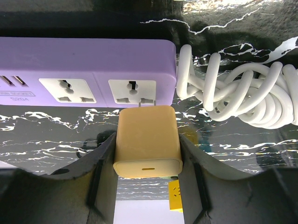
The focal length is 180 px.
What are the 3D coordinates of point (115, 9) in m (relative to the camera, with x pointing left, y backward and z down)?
(0.024, -0.121, -0.070)

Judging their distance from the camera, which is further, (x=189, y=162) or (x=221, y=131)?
(x=221, y=131)

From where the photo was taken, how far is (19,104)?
0.161 meters

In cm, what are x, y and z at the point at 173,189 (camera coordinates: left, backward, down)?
(-4.9, -39.7, 16.5)

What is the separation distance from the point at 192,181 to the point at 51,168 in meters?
0.067

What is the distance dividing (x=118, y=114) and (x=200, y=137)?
0.455ft

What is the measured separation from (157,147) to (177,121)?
0.139 metres

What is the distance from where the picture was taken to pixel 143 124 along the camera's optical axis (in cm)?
12.5

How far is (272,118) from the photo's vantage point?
0.479 feet

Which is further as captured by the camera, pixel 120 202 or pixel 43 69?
pixel 120 202

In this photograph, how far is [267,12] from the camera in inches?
4.83

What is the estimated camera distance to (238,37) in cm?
13.9

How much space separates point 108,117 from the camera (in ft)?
0.788

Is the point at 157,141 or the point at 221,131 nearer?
the point at 157,141

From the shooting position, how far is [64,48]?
13.1cm

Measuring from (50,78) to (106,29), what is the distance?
0.178ft

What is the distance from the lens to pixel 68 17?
0.126 metres
